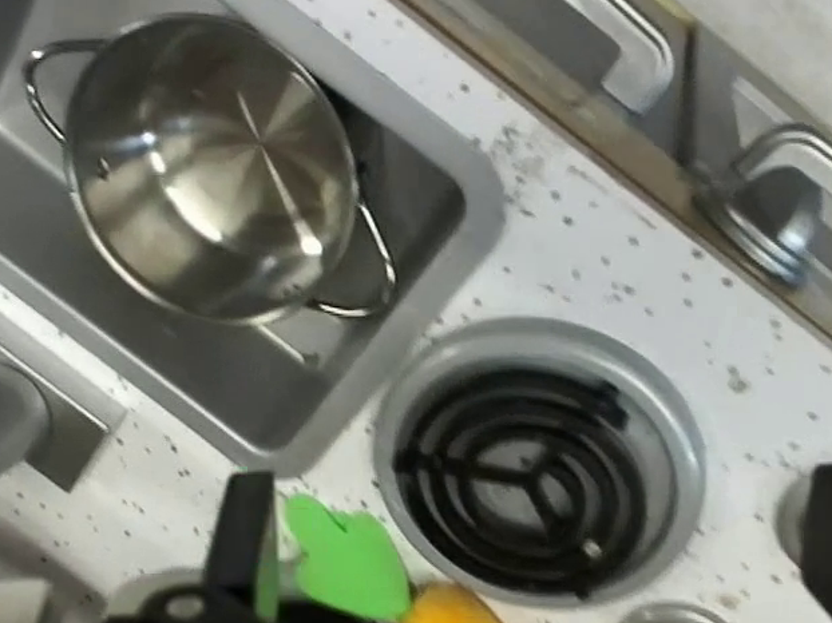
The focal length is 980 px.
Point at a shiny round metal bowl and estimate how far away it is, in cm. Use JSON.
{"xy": [212, 169], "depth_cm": 41.3}
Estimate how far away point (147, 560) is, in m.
0.51
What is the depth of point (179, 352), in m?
0.45
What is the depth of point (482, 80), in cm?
34.5
